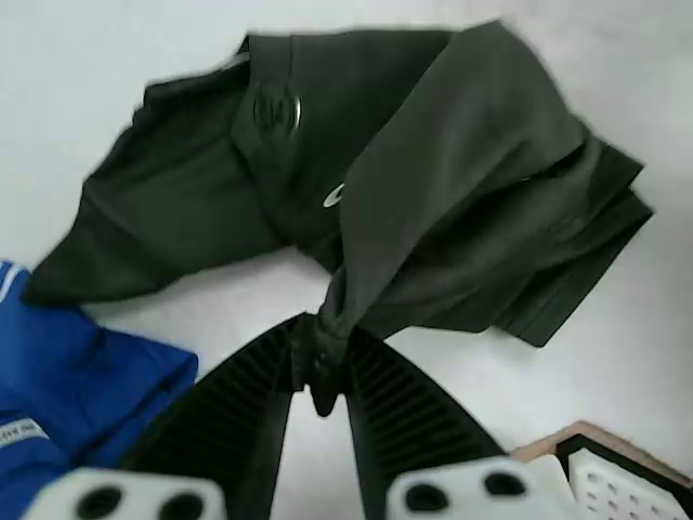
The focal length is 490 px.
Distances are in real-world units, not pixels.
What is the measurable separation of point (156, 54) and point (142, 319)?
6.22 inches

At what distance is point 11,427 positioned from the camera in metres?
0.281

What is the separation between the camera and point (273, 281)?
0.921 feet

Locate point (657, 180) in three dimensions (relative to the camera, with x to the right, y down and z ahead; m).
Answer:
(0.151, -0.038, 0.237)

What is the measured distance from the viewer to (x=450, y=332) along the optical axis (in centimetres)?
26.2

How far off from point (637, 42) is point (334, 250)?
0.588 feet

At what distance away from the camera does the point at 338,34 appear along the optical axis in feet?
0.813

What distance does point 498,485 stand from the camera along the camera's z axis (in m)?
0.076

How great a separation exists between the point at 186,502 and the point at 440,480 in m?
0.038

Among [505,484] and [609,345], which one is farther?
[609,345]

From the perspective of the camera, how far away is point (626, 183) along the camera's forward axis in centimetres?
22.6

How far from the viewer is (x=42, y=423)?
0.270 metres

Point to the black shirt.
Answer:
[357,205]

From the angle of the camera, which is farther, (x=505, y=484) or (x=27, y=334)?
(x=27, y=334)

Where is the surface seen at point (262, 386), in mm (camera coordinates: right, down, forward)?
(-18, 27, 104)

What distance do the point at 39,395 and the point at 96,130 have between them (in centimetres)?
15.8

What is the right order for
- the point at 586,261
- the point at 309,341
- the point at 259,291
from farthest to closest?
1. the point at 259,291
2. the point at 586,261
3. the point at 309,341

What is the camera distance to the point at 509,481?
0.247 ft
